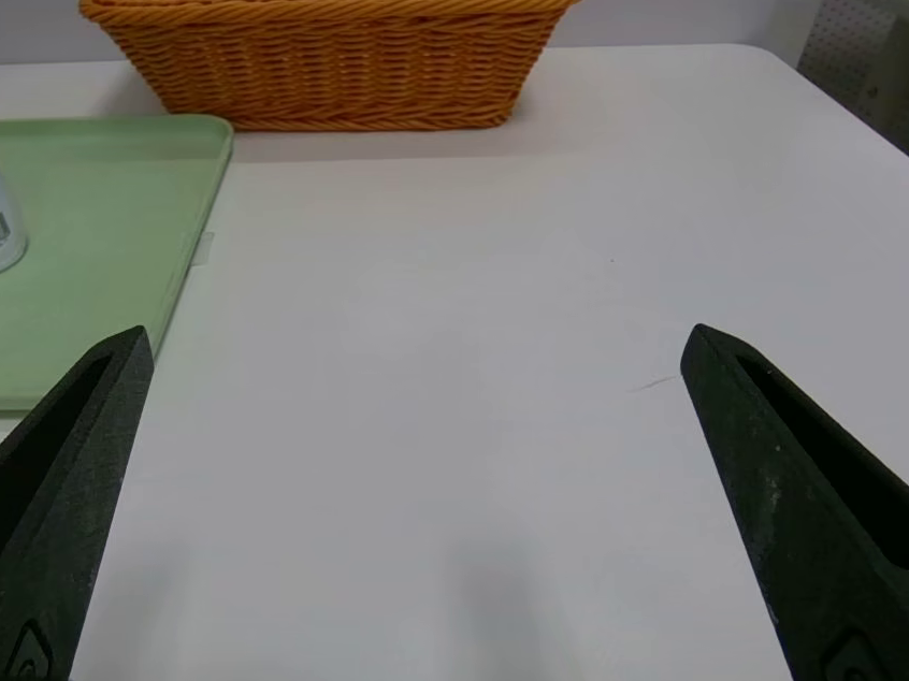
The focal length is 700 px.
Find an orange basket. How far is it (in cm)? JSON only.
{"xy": [279, 58], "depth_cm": 40.8}
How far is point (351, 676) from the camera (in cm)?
18.8
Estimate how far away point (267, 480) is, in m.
0.240
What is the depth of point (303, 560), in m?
0.216
